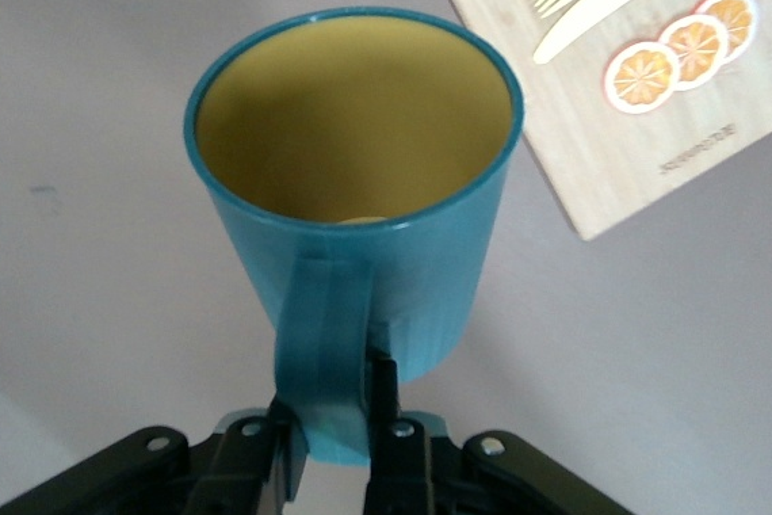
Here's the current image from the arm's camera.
breadth of the cup at (352, 132): 71 millimeters
the cup at (352, 132) longest dimension: 115 millimeters
